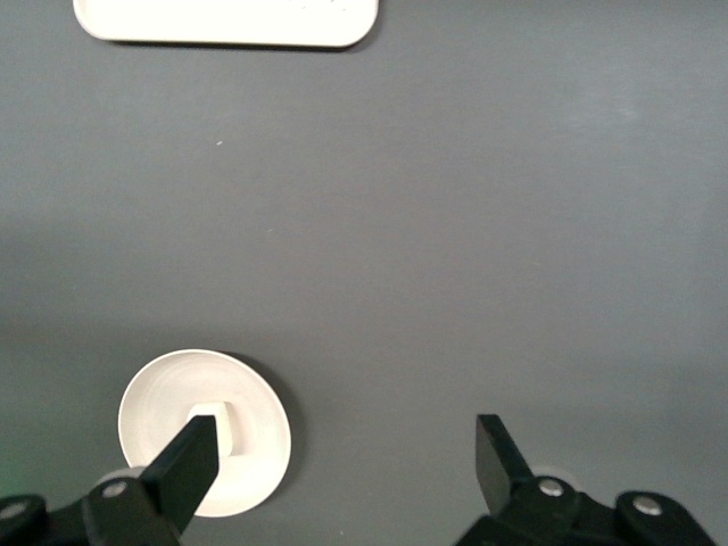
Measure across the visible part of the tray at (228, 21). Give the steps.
Real span ≈ 30.4 cm
Edges: (80, 24), (373, 24)
Apparent span = 373 - 80 = 293 px
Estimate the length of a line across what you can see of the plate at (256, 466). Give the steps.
Real span ≈ 19.8 cm
Edges: (136, 376), (279, 482)
Apparent span = √((279 - 136)² + (482 - 376)²) = 178 px
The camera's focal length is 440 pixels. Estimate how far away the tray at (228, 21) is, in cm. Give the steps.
Distance from the camera = focal length · real span / apparent span = 440 · 30.4 / 293 = 45.7 cm
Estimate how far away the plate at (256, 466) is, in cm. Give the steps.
Distance from the camera = focal length · real span / apparent span = 440 · 19.8 / 178 = 48.9 cm
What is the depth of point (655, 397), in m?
0.463
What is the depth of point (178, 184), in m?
0.474
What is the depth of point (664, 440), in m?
0.470
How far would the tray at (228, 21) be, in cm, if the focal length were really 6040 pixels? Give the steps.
Distance from the camera = focal length · real span / apparent span = 6040 · 30.4 / 293 = 626.7 cm
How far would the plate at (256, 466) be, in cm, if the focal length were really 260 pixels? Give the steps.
Distance from the camera = focal length · real span / apparent span = 260 · 19.8 / 178 = 28.9 cm
